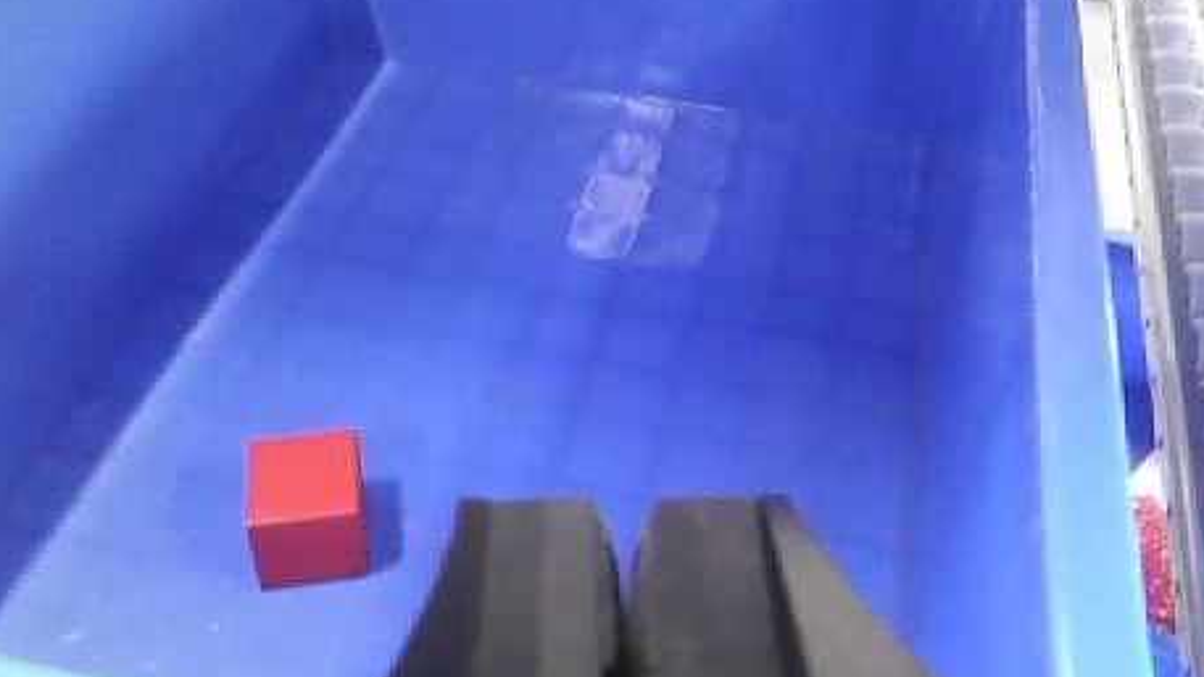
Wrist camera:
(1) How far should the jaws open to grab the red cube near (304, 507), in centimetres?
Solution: 3.6 cm
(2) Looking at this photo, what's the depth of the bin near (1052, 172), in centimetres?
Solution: 34.0 cm
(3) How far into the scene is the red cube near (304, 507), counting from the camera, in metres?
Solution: 0.409 m
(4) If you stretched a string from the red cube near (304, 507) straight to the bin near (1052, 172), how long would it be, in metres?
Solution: 0.246 m
